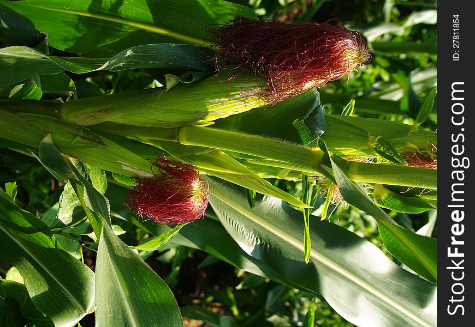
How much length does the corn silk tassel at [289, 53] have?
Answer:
I'd guess 0.140 m.
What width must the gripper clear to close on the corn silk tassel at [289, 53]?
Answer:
Best guess: 0.066 m.
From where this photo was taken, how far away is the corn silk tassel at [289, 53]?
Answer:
It's about 0.574 m away.
